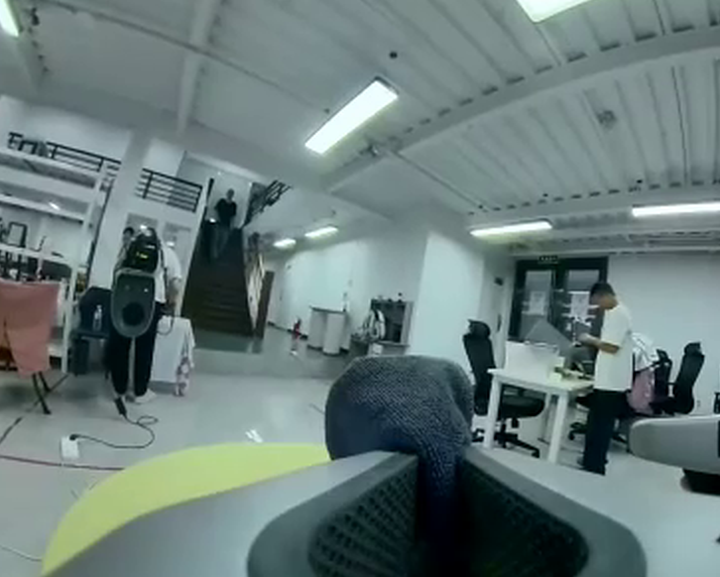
From the look of it, the point at 486,332 is 266 cm from the camera.
Checking the point at 530,316 against the point at 215,94, the farther from the camera turns out to be the point at 530,316.
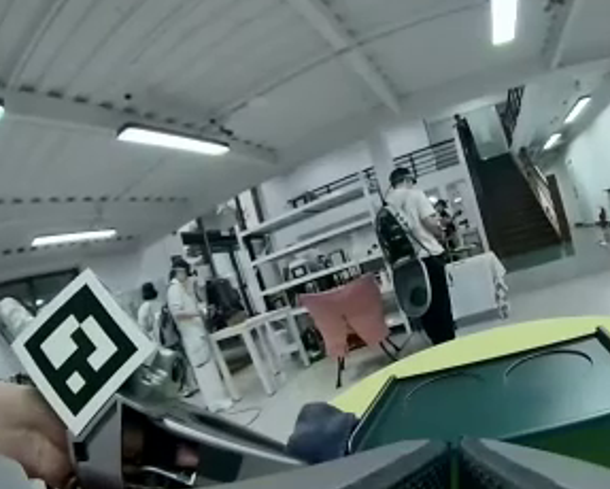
From the look of it, the point at 343,375 is 310 cm from the camera.
Checking the box at 521,398 against the point at 362,322, the farther from the camera turns out to be the point at 362,322.
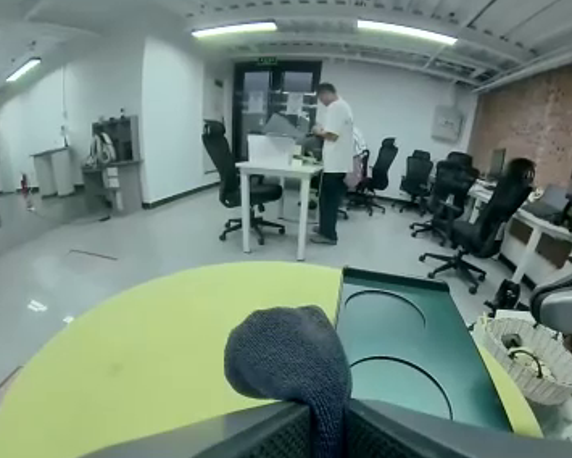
From the look of it, the person at 331,155 is 230 cm from the camera.
Checking the point at 471,86 against the box at 408,349, the farther from the camera turns out to be the point at 471,86.
